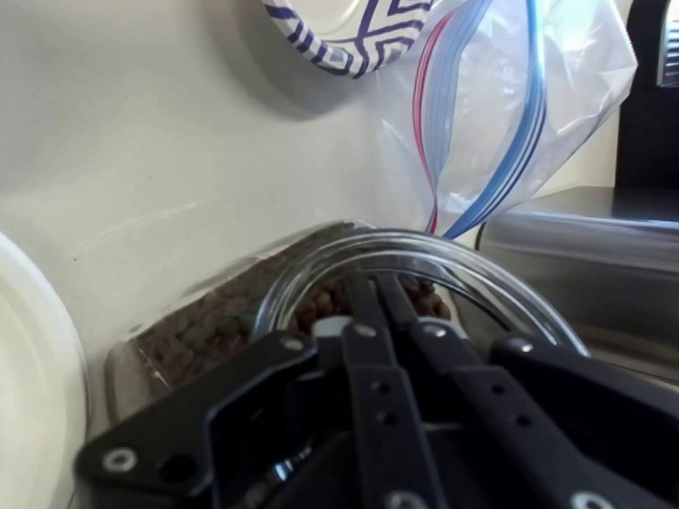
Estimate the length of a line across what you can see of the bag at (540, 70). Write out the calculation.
True size ~ 17.2 cm
Edges: (389, 148), (624, 28)
Size in pixels = sqrt((624 - 389)**2 + (148 - 28)**2) = 264 px
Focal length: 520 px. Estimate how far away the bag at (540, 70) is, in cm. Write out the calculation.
Distance from the camera = focal length * true size / size in pixels = 520 * 17.2 / 264 = 33.9 cm
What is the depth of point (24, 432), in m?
0.23
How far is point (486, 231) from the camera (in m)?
0.47
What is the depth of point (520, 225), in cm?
45.2
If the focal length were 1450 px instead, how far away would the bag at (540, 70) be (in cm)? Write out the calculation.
Distance from the camera = focal length * true size / size in pixels = 1450 * 17.2 / 264 = 94.5 cm
